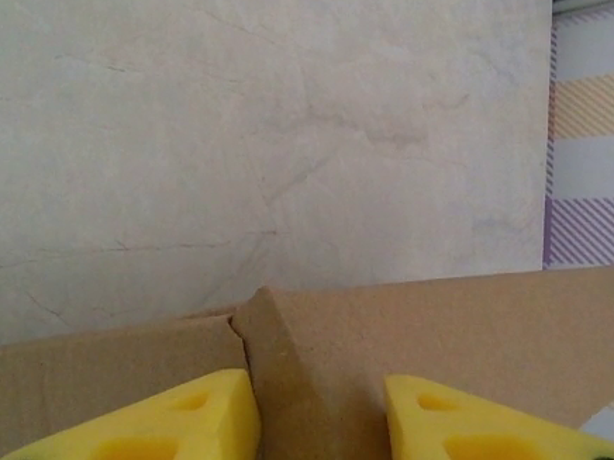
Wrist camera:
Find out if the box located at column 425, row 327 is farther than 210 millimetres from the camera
No.
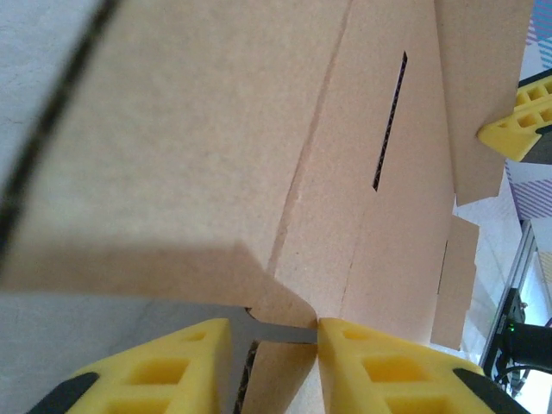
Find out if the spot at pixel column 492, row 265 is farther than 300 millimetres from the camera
Yes.
